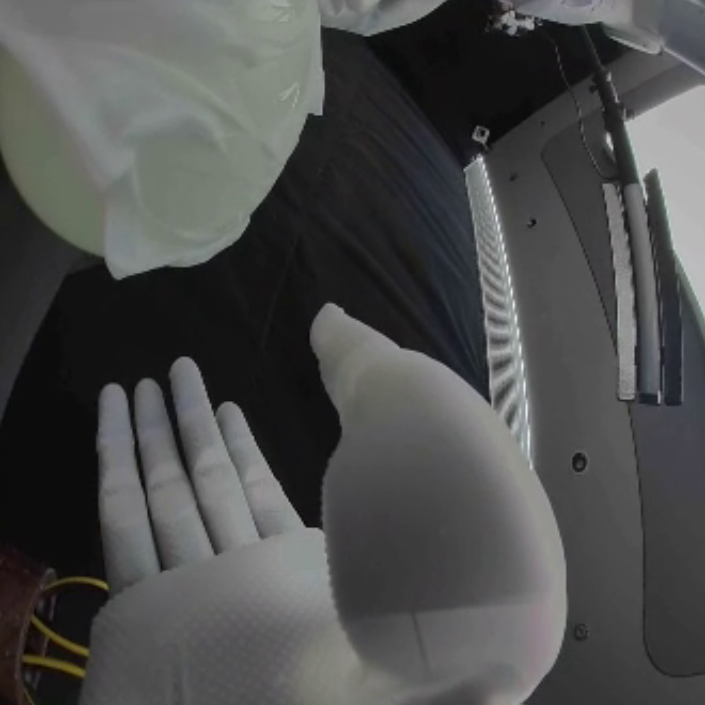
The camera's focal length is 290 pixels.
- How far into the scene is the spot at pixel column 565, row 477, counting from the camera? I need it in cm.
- ~107 cm
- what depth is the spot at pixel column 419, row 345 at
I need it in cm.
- ~120 cm
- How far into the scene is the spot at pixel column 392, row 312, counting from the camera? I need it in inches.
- ~45 in
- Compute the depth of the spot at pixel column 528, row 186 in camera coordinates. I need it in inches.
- ~75 in
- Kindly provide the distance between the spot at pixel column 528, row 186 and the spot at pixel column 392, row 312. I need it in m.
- ~1.69 m
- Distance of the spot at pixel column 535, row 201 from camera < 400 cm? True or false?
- True
